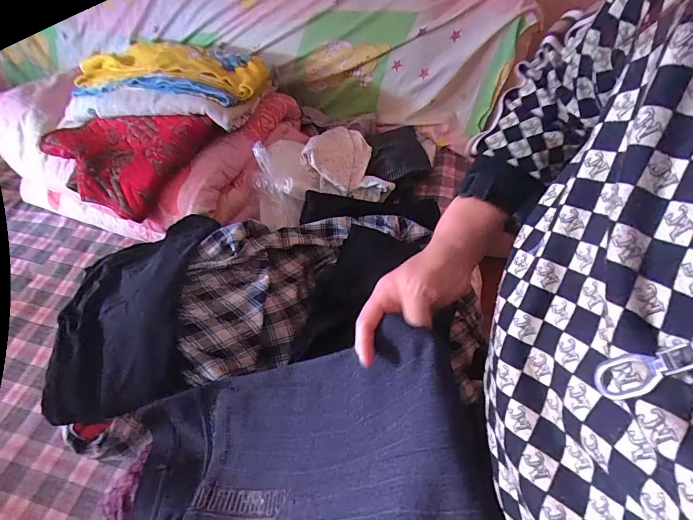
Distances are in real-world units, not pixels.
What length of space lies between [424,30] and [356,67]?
0.23m

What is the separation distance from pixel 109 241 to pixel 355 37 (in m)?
0.91

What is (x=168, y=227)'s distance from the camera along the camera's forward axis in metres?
0.88

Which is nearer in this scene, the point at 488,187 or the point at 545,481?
the point at 545,481

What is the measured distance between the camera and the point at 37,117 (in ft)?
3.35

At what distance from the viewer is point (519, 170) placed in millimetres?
355

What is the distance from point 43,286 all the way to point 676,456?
119.6 centimetres

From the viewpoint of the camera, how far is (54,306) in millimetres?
903

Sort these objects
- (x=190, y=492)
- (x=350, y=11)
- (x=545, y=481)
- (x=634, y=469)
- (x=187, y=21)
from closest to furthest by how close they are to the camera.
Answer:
(x=634, y=469) → (x=545, y=481) → (x=190, y=492) → (x=350, y=11) → (x=187, y=21)

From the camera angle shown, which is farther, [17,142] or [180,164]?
[17,142]

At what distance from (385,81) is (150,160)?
2.258 feet

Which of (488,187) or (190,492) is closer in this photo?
(488,187)

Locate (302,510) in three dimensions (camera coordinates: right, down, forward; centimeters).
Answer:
(-4.8, 26.8, 39.9)

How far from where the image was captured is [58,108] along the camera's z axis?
101.6 cm

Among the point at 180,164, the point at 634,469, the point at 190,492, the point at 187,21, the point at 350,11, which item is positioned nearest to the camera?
the point at 634,469

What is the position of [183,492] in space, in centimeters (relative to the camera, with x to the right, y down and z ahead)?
(-22.2, 31.6, 50.6)

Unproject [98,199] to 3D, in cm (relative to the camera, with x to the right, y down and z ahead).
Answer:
(-55.4, -13.5, 83.0)

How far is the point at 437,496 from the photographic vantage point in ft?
0.88

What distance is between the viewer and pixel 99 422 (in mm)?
580

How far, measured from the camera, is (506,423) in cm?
21.4

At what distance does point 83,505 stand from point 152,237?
1.893ft

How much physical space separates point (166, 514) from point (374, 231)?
59.6cm

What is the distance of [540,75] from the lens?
346mm
